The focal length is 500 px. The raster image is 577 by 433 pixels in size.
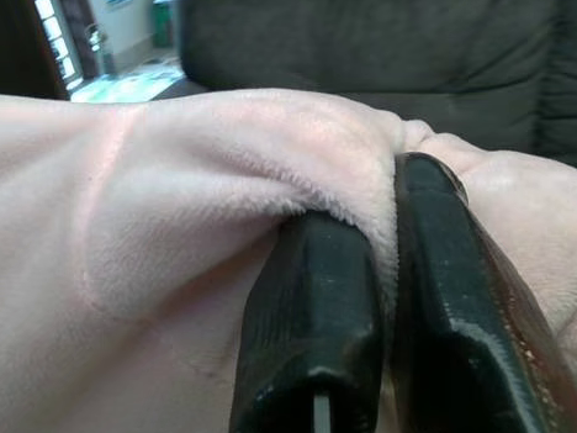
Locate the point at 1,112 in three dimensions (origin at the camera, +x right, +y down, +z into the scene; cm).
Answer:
(-7.0, -2.5, 12.0)

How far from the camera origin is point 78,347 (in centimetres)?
9.3

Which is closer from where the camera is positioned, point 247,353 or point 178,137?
point 247,353

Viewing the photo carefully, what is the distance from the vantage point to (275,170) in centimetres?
7.2

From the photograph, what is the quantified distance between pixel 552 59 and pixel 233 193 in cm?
92.8

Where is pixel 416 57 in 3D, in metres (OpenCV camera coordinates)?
(0.221, -0.276, 0.855)

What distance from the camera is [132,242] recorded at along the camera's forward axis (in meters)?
0.082

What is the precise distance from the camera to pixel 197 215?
0.075m

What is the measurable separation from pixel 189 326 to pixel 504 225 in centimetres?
5.9

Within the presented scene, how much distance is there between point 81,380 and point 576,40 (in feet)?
3.109

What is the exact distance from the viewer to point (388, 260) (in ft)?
0.222

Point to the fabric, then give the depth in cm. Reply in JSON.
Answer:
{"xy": [144, 212], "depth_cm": 8.1}

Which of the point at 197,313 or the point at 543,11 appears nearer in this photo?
the point at 197,313

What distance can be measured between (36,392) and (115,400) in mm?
15

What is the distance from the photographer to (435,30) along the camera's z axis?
0.842m

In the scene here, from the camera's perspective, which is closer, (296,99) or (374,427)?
(374,427)

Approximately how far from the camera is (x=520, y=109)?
0.861m

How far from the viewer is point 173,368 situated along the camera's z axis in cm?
9.5
